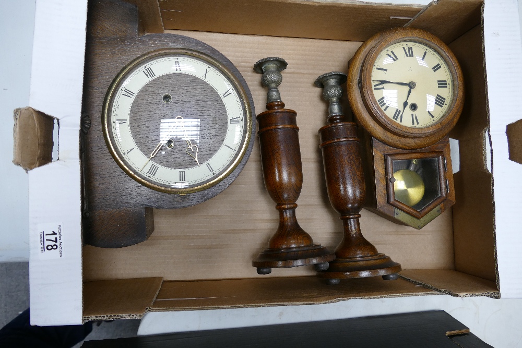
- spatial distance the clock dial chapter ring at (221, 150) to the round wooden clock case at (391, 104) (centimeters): 23.9
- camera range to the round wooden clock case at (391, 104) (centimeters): 64.0
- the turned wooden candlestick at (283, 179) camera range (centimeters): 61.6
